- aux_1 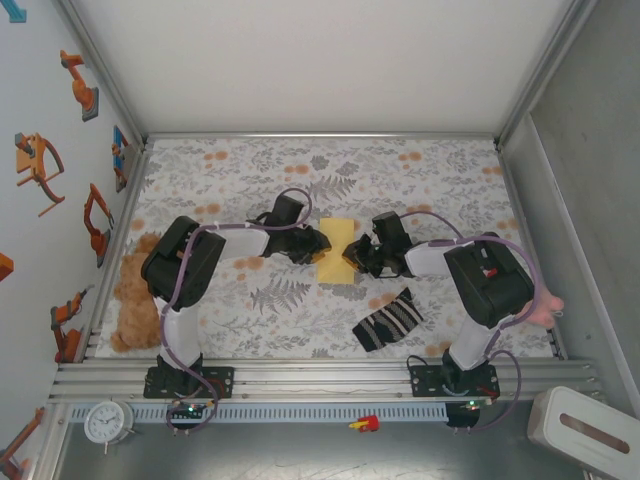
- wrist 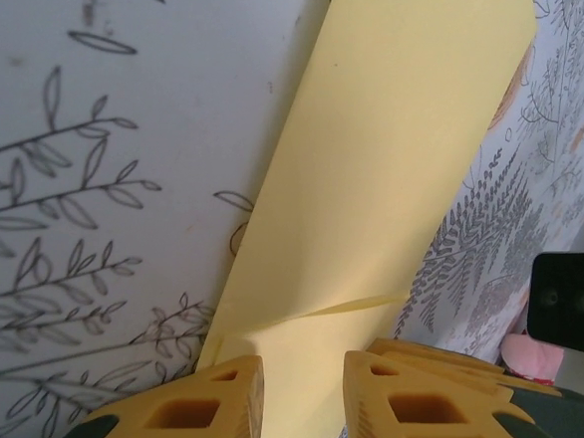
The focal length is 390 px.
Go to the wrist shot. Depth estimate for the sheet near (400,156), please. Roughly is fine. 4 in
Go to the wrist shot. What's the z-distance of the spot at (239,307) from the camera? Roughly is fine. 3 in
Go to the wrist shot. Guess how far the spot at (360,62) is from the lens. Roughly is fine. 3 in
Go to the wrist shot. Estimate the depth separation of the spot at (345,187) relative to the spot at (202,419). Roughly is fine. 1 in
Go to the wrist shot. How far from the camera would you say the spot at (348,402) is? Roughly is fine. 4 in
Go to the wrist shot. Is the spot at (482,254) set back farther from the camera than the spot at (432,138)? Yep
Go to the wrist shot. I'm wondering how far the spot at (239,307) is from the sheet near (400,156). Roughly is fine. 2 in
